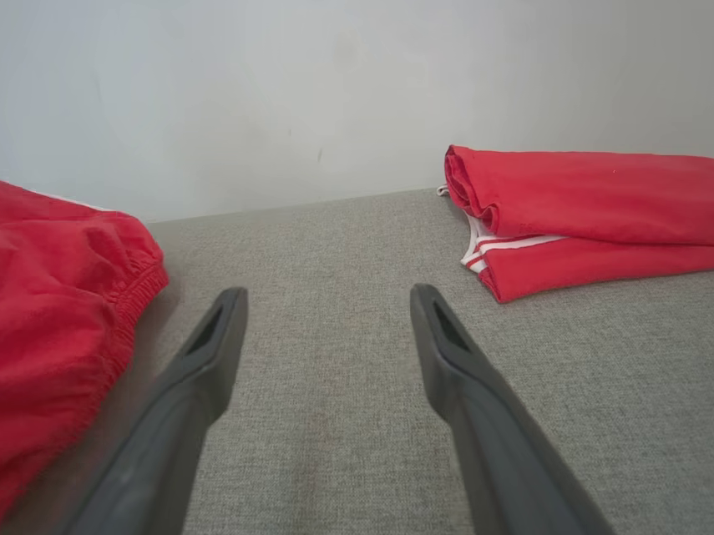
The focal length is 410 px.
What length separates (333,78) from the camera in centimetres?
48.4

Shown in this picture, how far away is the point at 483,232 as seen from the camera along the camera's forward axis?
0.883ft

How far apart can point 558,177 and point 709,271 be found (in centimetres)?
10.2

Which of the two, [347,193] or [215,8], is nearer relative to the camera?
[215,8]

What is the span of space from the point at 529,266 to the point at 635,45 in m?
0.384

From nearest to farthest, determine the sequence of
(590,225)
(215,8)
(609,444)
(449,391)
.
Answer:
(449,391) → (609,444) → (590,225) → (215,8)

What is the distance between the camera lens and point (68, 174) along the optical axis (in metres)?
0.563

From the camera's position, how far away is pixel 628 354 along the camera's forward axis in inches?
7.37

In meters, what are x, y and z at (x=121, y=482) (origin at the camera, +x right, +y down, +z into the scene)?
(-0.035, 0.032, 0.058)

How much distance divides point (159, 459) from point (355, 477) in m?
0.110

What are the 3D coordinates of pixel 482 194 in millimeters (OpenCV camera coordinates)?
(81, -48, 271)

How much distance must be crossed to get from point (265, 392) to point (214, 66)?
0.432m

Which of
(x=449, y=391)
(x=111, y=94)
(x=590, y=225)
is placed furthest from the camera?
(x=111, y=94)

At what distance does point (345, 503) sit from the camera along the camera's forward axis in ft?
0.487

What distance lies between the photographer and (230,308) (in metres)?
0.099

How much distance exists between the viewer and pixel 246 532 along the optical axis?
0.475 feet

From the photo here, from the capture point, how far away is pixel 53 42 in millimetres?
476

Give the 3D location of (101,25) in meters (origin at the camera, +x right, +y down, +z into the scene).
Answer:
(-0.295, -0.280, 0.465)

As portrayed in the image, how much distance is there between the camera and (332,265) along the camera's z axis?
278 millimetres

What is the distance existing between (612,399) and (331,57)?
44.3 centimetres

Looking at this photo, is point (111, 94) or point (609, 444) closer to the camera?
point (609, 444)

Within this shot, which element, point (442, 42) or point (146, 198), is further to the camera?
point (146, 198)

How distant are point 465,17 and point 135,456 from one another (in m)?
0.507
